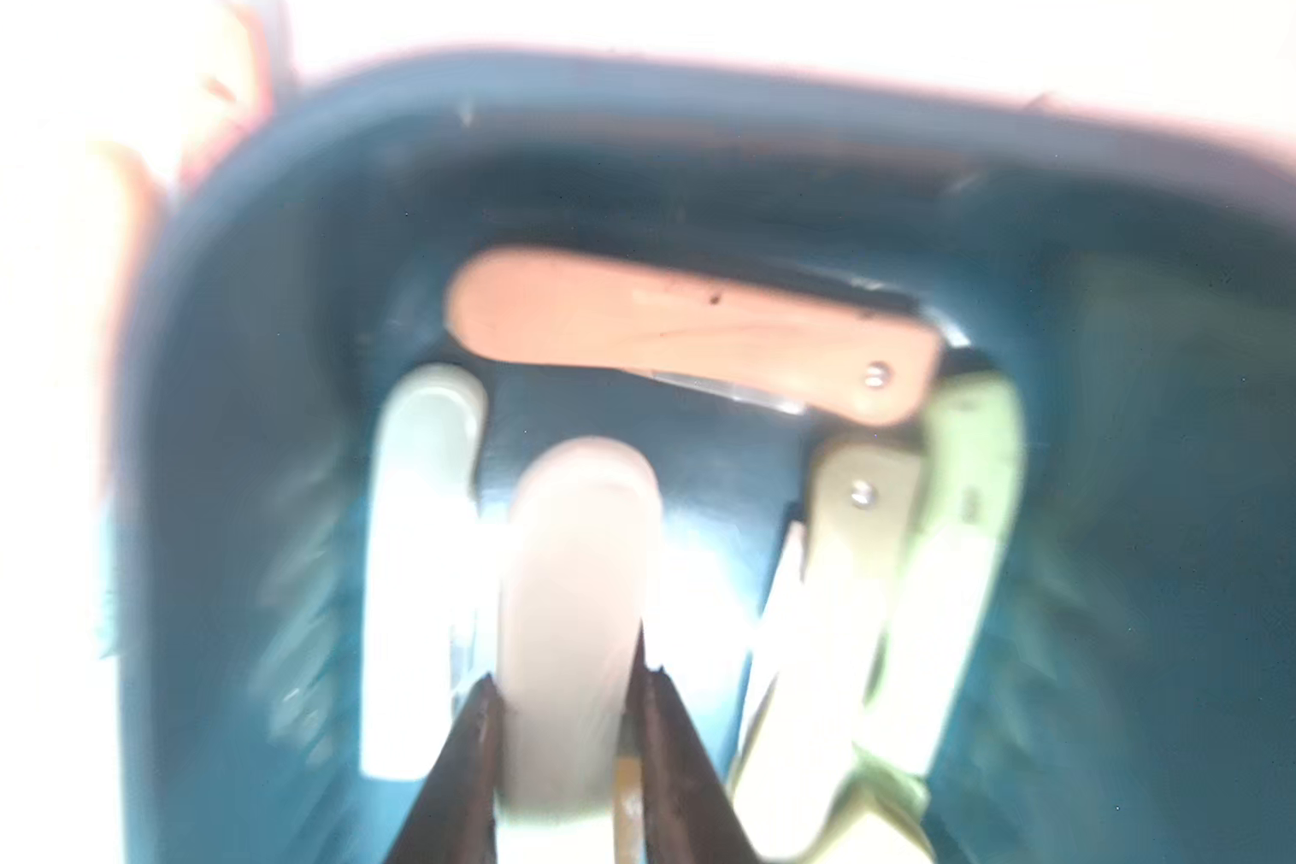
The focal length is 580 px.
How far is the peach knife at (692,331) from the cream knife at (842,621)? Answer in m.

~0.071 m

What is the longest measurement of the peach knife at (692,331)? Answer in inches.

~4.0 in

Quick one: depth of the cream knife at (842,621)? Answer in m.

~0.131 m

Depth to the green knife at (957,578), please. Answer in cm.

~12.3 cm

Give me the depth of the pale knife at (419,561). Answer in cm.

~13.9 cm

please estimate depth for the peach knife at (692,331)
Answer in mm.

~121 mm

